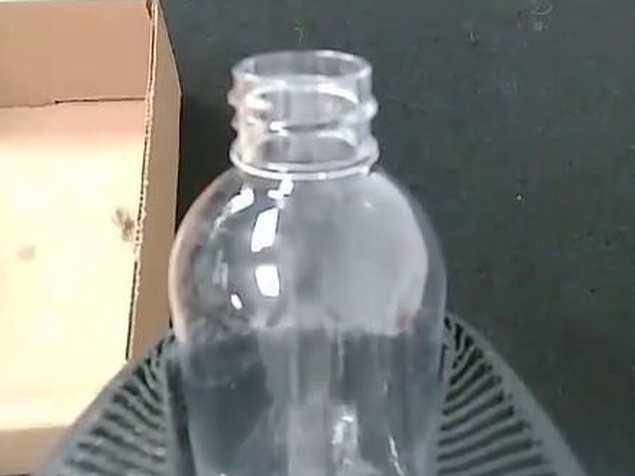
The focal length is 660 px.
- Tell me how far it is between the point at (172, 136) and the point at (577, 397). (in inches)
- 6.6 inches
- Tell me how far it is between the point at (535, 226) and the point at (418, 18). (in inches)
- 4.3 inches
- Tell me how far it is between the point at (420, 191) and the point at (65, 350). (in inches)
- 5.3 inches
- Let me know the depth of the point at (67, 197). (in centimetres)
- 24.8 centimetres
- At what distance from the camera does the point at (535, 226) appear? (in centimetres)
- 23.1 centimetres
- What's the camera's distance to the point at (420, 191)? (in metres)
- 0.241 metres
